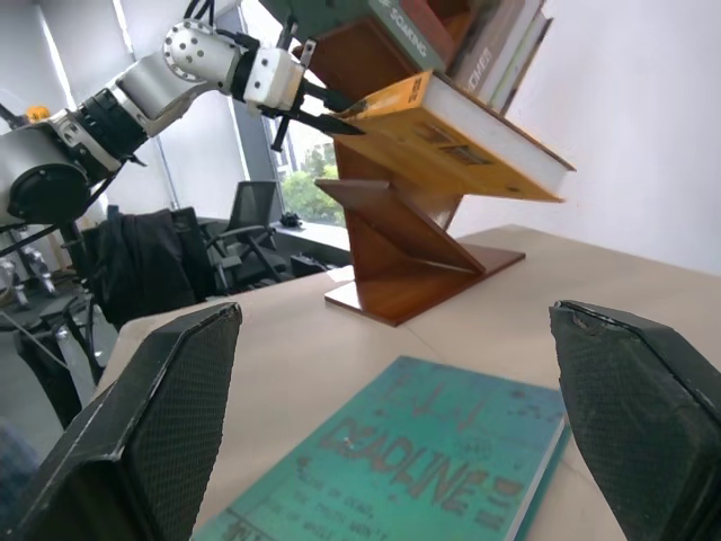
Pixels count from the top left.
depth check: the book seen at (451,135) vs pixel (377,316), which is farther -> pixel (377,316)
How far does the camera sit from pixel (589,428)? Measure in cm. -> 8.3
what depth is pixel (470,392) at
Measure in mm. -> 370
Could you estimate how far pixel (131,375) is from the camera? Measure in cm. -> 6.8
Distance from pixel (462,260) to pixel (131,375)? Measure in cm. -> 60.5
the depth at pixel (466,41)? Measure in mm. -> 545
